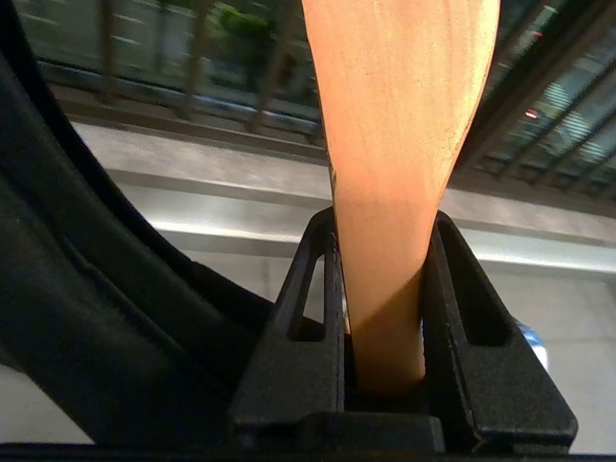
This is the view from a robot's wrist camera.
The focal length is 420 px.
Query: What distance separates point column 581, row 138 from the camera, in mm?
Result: 976 millimetres.
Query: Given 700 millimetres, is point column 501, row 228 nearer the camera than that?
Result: Nope.
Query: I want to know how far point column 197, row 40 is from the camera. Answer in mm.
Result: 709 millimetres.
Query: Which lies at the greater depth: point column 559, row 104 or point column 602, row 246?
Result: Point column 602, row 246.
